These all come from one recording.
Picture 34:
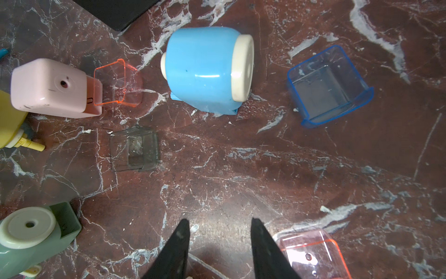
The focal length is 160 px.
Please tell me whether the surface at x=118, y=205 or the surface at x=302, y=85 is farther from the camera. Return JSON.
{"value": "surface at x=118, y=205"}
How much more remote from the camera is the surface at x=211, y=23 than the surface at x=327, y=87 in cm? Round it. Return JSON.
{"value_cm": 4}
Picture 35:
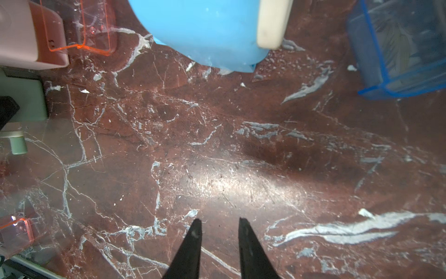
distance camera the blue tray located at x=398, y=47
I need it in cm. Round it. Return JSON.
{"value_cm": 10}
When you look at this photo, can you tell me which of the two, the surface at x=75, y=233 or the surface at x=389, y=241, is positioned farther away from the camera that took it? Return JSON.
{"value": "surface at x=75, y=233"}
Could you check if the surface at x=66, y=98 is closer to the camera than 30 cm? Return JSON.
{"value": true}
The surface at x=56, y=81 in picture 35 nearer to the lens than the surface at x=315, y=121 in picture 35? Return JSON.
{"value": false}
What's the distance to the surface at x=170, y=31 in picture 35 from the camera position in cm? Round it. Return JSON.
{"value_cm": 7}
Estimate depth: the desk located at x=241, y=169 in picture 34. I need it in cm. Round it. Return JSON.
{"value_cm": 19}
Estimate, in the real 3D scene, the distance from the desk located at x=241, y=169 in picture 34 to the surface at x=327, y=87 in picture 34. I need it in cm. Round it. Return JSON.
{"value_cm": 12}
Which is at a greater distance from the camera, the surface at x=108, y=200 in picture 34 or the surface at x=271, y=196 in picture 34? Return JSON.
{"value": "surface at x=108, y=200 in picture 34"}
